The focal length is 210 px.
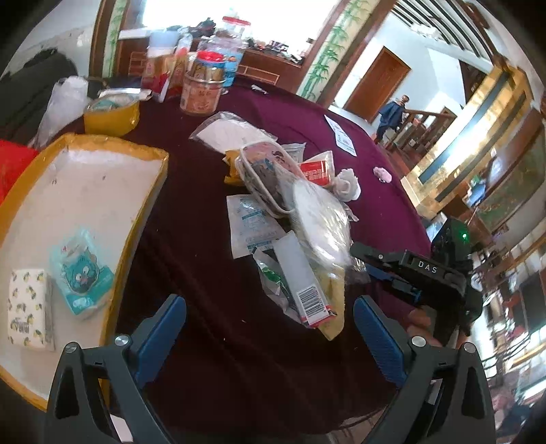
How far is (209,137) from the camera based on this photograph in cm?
31.2

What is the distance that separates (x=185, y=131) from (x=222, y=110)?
136 mm

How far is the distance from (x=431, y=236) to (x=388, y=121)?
5.817ft

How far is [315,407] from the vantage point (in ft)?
0.500

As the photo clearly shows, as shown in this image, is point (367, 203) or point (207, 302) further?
point (367, 203)

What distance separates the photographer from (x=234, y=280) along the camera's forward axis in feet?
0.671

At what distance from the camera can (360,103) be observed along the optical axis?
3688mm

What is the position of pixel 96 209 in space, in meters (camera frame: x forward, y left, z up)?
(0.174, 0.194, 0.028)

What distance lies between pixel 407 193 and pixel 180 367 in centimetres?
244.0

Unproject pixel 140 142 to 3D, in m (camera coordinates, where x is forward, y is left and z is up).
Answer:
(0.259, 0.202, 0.145)

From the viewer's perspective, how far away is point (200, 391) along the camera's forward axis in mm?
132

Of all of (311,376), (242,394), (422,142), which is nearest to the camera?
(242,394)

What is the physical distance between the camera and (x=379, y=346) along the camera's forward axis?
0.074 meters

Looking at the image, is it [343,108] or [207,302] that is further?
[343,108]

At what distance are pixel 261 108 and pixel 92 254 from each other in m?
0.508

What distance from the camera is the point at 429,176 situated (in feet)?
5.402

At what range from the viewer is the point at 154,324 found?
0.243 feet

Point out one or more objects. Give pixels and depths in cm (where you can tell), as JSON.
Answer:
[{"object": "maroon cloth", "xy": [300, 113], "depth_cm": 56.7}, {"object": "bright window", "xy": [212, 13]}, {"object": "stair railing", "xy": [423, 126], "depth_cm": 251.9}, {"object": "wooden door", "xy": [377, 81], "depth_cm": 322.9}]
